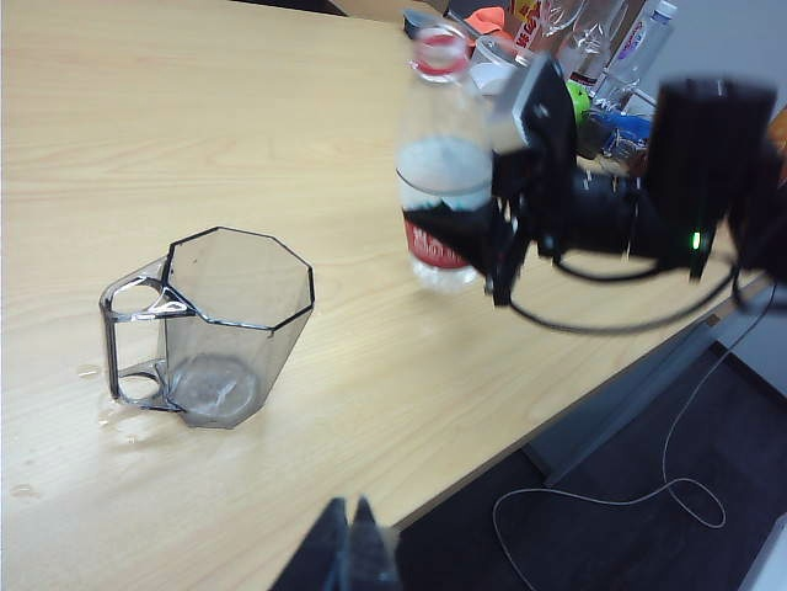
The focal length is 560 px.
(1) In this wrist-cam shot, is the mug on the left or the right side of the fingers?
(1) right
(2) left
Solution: 2
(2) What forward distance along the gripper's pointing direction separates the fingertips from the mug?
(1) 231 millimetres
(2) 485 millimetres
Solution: 1
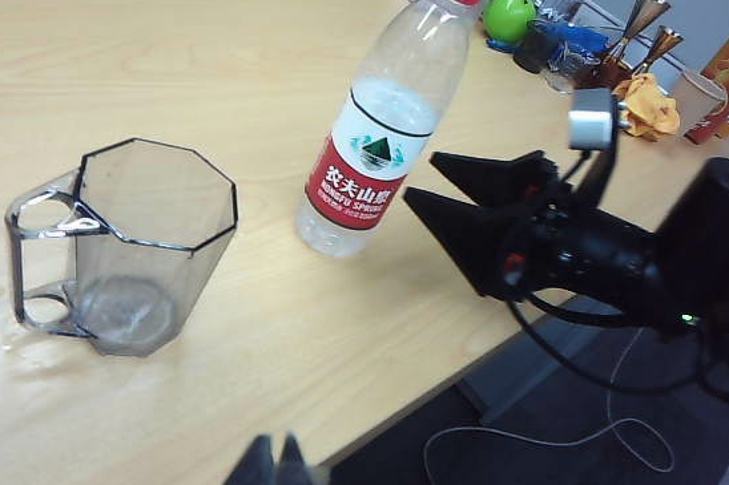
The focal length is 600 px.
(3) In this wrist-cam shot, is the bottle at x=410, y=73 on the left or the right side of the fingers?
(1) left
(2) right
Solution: 2
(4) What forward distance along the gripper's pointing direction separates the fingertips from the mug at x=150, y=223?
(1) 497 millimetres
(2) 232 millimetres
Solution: 2
